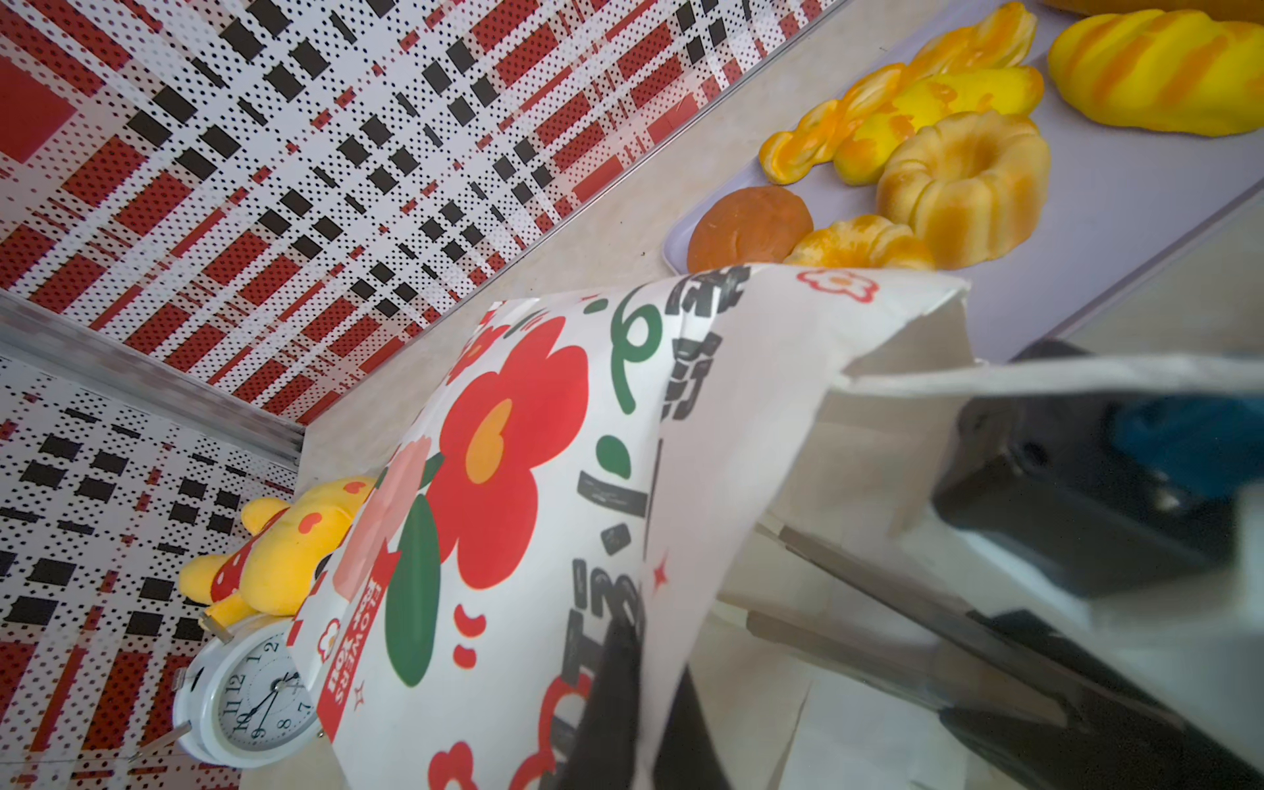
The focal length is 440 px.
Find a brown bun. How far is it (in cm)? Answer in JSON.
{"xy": [757, 223], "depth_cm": 30.4}
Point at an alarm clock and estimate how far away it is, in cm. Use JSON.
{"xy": [243, 703], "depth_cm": 28.6}
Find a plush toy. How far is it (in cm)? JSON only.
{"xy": [261, 580], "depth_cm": 30.9}
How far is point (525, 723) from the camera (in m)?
0.105
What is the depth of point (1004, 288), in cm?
25.5
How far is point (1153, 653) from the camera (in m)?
0.070
